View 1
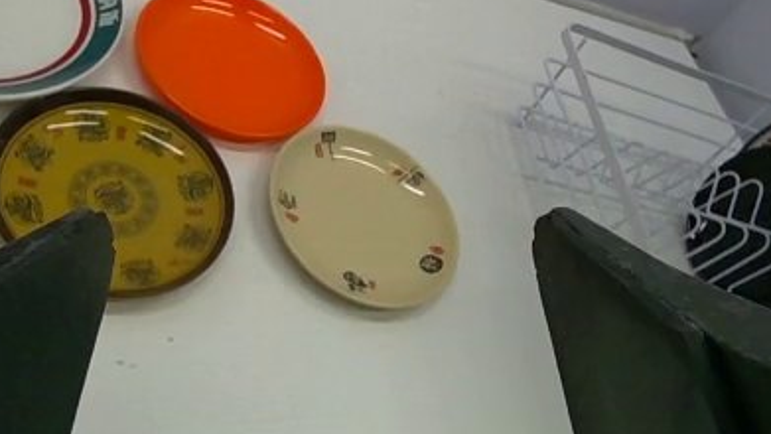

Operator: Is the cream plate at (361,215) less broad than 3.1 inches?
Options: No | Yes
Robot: No
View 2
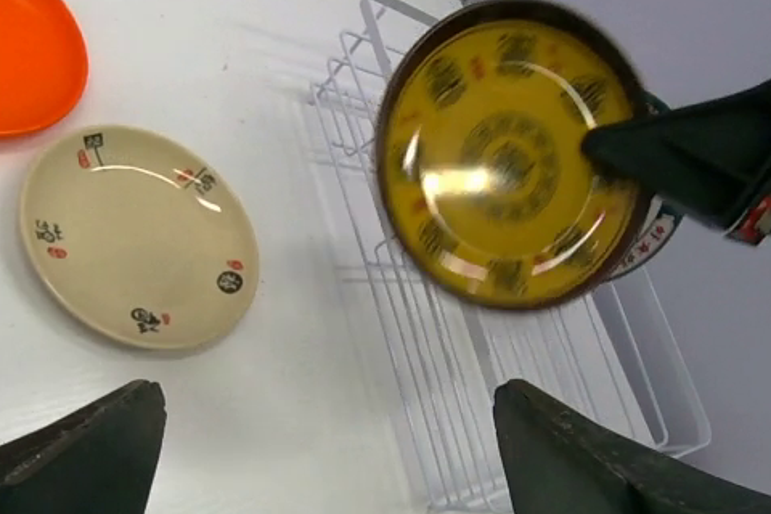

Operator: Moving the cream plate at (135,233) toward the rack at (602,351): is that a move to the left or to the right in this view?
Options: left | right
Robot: right
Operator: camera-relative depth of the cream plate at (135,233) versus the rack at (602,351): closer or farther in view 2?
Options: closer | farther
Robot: closer
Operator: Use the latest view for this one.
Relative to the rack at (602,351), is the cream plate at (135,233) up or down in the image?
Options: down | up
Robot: up
